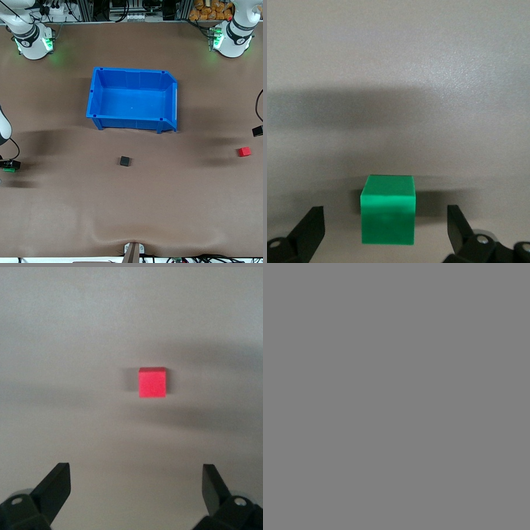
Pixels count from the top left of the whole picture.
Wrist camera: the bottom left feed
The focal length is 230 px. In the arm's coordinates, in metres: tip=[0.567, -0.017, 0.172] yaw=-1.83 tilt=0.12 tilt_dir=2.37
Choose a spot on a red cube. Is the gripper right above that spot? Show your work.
Red cube: at (152, 382)
Spot straight below the gripper: (150, 413)
Offset right in the picture: about 0.005 m
Offset up in the picture: about 0.052 m
Picture right, in the arm's axes = (cos(yaw), sin(yaw)) = (cos(-1.83), sin(-1.83)) = (-0.256, -0.967)
Picture up, in the arm's axes = (-sin(yaw), cos(yaw)) = (0.967, -0.256)
Move = offset right * picture right + offset up * picture up = 0.005 * (-0.256, -0.967) + 0.052 * (0.967, -0.256) = (0.049, -0.018) m
Target = tip + move = (0.567, -0.017) + (0.049, -0.018) = (0.616, -0.035) m
Length of the move = sqrt(0.049^2 + (-0.018)^2) = 0.052 m
Lined up (within 0.02 m)? 0.052 >= 0.02, so no
